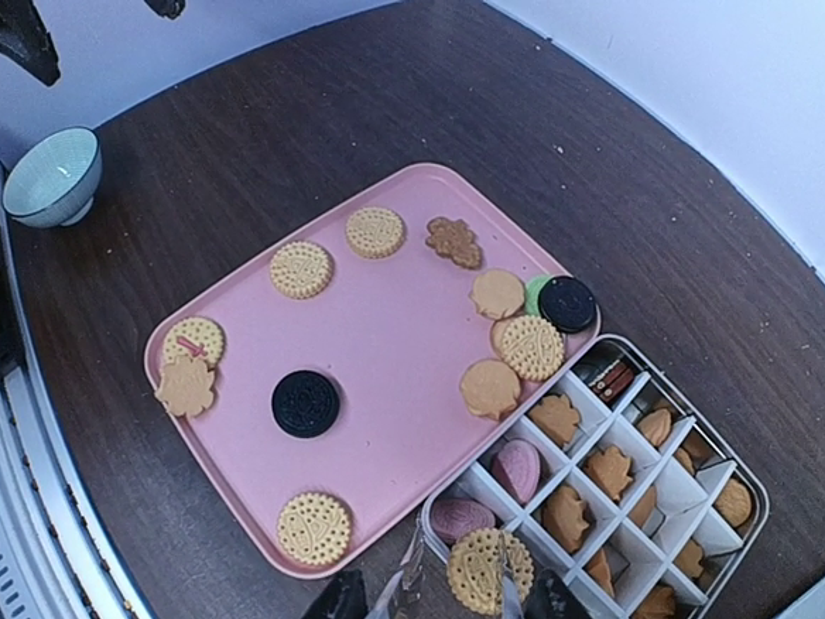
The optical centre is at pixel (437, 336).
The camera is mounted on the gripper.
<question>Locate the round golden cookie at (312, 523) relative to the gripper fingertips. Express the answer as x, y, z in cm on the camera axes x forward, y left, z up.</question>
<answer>18.4, 7.9, -6.2</answer>
